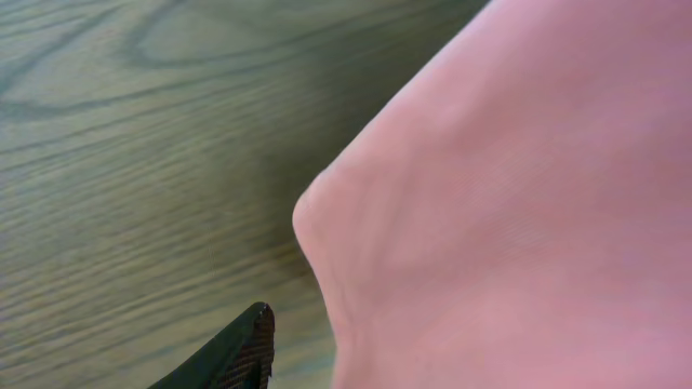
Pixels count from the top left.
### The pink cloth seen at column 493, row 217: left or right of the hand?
right

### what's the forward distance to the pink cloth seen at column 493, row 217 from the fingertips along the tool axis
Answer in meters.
0.087 m

